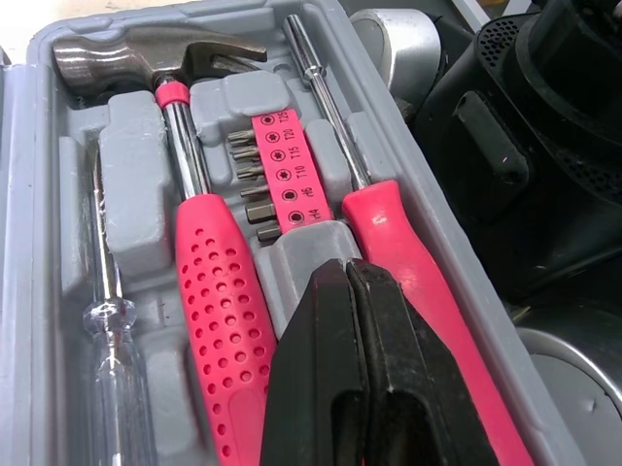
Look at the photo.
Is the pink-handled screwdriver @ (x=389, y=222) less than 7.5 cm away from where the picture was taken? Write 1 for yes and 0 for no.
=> 0
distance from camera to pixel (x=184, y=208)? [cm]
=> 10.7 cm
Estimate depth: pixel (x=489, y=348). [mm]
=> 99 mm
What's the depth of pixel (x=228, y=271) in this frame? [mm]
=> 99 mm
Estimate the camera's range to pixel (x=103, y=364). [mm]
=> 94 mm
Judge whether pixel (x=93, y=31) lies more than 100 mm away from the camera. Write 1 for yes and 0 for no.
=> 1
